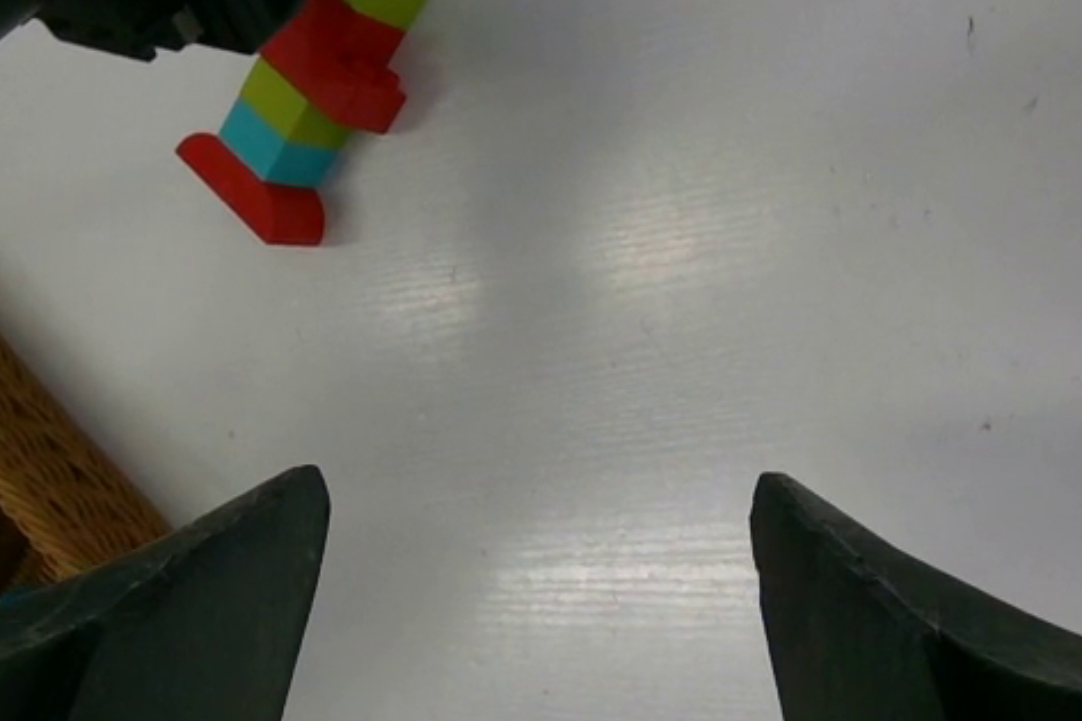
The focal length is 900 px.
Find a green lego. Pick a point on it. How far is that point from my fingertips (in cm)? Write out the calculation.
Where the fingertips would meet: pixel (534, 491), depth ≈ 14.9 cm
Green lego: pixel (266, 92), depth ≈ 35.0 cm
Ahead = object depth − fingertip depth = 35.0 − 14.9 = 20.1 cm
Right of the fingertips ≈ -11.2 cm
Down from the fingertips ≈ -13.1 cm
Straight-line distance = √(ahead² + right² + down²) = √(20.1² + (-11.2)² + (-13.1)²) = 26.5 cm
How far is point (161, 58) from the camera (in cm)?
41.3
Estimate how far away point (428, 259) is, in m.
0.364
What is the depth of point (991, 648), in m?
0.076
